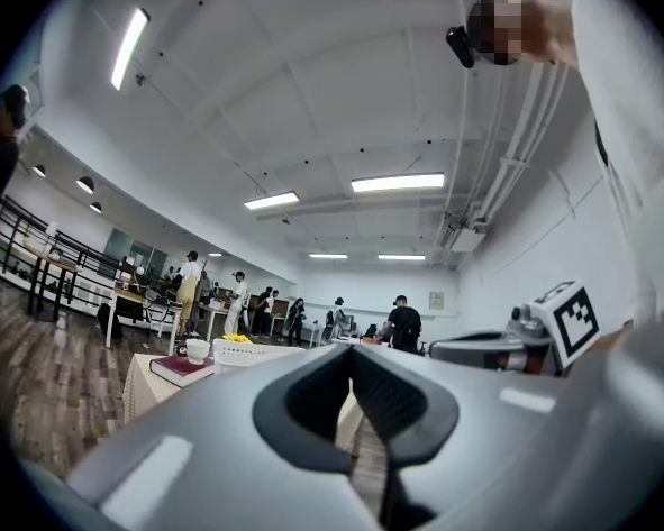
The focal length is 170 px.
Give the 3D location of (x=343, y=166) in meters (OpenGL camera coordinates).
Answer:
(0.179, 1.731, -2.695)

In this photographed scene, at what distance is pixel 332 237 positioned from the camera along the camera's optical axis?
4.888 meters

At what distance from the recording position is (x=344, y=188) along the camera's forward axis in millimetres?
3171

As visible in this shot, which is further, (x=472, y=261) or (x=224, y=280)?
(x=224, y=280)

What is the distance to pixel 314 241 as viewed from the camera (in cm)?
513.4

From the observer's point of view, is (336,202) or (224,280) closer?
(336,202)

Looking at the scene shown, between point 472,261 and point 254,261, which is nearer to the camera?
point 472,261

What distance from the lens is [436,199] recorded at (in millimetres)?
2713

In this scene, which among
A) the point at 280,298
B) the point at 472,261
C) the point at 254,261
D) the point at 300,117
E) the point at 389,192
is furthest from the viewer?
the point at 280,298

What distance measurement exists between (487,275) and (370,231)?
2878 millimetres

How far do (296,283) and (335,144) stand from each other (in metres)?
4.498

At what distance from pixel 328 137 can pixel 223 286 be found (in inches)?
241.19

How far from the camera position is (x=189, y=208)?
111.74 inches

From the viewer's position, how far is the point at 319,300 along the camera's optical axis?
5.538 metres

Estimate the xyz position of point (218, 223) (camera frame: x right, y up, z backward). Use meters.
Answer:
(-2.627, 0.937, -3.490)

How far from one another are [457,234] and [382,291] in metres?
2.861

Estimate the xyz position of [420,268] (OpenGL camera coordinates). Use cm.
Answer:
(277.4, -11.9, -490.1)

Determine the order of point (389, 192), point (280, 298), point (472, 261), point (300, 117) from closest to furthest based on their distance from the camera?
point (300, 117), point (389, 192), point (472, 261), point (280, 298)

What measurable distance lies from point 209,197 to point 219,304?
239.2 centimetres

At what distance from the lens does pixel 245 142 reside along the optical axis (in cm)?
240.7

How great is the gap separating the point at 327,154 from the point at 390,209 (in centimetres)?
154.6

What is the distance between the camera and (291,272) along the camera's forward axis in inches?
227.40

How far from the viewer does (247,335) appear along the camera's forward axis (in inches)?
179.99
